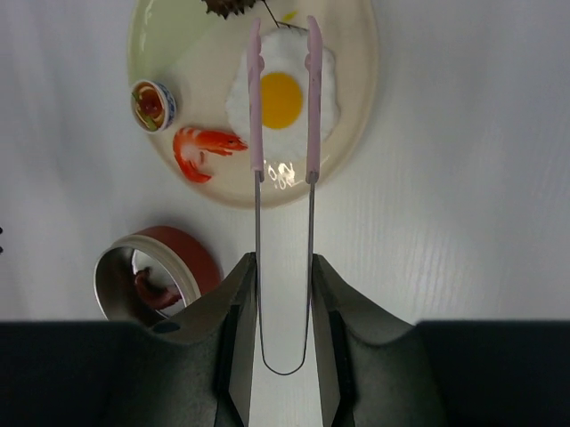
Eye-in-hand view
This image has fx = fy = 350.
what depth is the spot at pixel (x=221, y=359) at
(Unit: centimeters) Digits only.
6.4

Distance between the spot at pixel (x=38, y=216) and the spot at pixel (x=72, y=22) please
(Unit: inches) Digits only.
9.2

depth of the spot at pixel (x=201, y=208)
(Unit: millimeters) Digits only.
324

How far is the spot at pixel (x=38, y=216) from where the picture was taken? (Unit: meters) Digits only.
0.423

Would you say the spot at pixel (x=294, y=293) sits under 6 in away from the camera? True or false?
false

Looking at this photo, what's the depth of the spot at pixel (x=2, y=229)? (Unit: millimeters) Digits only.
432

